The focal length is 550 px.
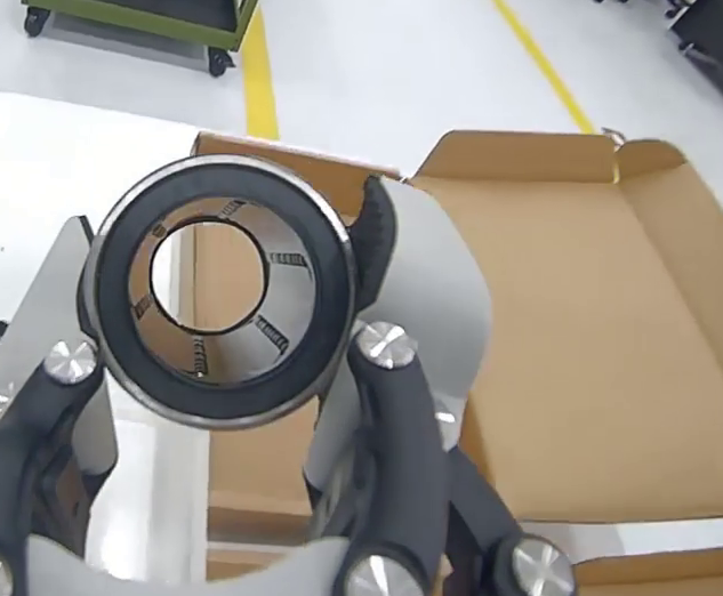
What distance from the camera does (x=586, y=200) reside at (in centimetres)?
57.6

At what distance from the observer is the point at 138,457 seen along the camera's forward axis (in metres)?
0.369

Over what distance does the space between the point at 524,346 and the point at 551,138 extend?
21.2 centimetres

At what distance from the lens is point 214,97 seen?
1.545m

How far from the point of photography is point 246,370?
10.3 centimetres

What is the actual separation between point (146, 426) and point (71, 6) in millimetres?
1453

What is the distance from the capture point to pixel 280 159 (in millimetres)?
507

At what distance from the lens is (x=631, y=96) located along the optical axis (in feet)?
9.699

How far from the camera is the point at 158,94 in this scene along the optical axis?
144.3cm

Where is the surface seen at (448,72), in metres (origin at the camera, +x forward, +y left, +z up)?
(2.250, -0.344, 0.895)

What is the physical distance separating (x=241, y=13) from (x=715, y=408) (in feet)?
4.978

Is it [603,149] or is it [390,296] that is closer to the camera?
[390,296]

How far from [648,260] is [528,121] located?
192.7 centimetres

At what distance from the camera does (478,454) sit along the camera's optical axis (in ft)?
1.395

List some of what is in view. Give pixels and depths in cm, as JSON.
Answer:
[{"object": "sleeve", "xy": [224, 291], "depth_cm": 46.5}]

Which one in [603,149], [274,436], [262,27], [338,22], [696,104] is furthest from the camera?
[696,104]

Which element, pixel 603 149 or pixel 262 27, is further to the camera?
pixel 262 27

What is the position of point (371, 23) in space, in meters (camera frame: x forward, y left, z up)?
(2.210, -0.052, 1.117)
